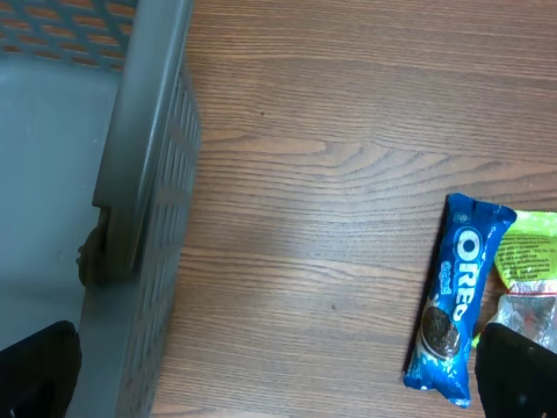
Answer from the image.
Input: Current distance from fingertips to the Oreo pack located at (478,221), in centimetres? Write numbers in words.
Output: Thirty-four centimetres
